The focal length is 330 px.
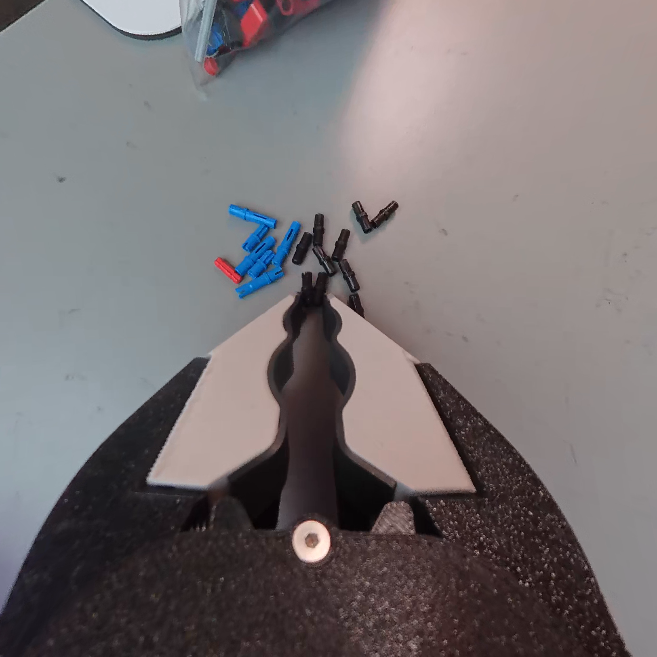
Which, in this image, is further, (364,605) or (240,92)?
(240,92)

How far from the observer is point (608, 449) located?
0.491 ft

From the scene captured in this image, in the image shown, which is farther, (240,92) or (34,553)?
(240,92)

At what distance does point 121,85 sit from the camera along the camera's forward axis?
0.173m

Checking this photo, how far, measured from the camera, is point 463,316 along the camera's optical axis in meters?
0.159

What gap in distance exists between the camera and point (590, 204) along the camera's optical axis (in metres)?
0.177

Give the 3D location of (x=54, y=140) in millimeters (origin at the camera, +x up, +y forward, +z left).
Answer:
(98, 163, 143)

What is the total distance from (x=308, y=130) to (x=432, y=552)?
0.190 meters

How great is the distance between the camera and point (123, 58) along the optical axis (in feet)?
0.579

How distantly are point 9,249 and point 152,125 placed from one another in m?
0.094

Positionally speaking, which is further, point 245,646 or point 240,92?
point 240,92

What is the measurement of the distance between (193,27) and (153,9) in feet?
0.145

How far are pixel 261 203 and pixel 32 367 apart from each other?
0.130m

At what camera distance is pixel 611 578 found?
13.8 cm

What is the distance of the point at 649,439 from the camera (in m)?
0.152

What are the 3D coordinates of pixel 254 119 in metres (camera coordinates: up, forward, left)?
(0.112, 0.174, 0.041)

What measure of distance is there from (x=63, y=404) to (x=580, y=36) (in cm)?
33.9

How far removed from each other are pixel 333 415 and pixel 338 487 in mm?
29

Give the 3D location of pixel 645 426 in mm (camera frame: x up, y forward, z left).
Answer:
(-44, 153, -141)

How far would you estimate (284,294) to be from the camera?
15.5cm

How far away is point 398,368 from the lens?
0.095m
